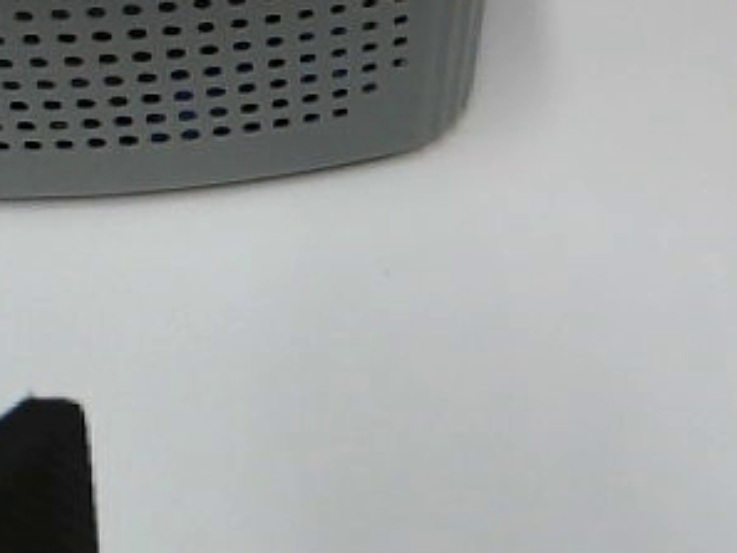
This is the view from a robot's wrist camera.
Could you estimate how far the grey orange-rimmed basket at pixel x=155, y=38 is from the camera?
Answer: 37.3 centimeters.
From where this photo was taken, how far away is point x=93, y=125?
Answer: 41.0 centimeters.
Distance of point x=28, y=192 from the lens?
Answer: 43.8 centimeters.
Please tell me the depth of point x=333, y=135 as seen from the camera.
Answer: 43.1 centimeters.
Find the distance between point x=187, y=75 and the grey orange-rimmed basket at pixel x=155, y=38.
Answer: 2.2 centimeters.
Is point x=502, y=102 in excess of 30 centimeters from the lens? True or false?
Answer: True.
